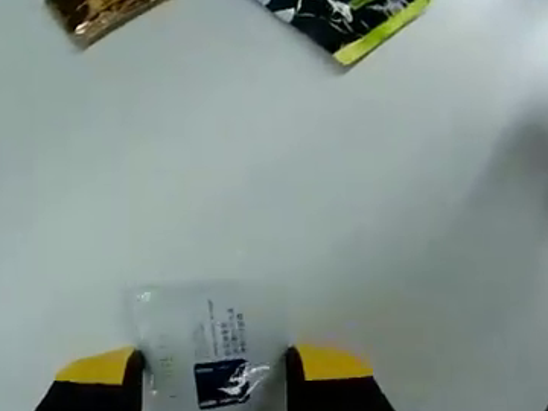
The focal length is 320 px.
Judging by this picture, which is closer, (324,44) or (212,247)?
(212,247)

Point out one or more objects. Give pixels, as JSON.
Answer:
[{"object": "clear sachet", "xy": [203, 353]}]

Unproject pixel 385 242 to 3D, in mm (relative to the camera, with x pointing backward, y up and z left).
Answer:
(-140, -16, -51)

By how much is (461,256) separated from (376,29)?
13.2 centimetres

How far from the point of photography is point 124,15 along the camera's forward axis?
13.7 cm

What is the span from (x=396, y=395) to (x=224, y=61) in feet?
0.587

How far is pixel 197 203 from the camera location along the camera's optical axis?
0.415 feet

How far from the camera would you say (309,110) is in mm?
144

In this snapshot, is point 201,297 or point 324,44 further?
point 324,44

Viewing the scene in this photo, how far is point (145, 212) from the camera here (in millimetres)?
122

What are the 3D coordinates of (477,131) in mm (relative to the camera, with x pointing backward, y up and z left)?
(-167, 43, -128)

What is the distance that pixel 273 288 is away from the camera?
12.6cm

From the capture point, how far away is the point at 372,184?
0.143m

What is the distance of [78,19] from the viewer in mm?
131

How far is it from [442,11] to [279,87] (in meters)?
0.164

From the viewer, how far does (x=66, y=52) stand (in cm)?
12.8

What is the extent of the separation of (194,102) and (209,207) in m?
0.048

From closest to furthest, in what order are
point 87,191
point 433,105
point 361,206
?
point 87,191, point 361,206, point 433,105
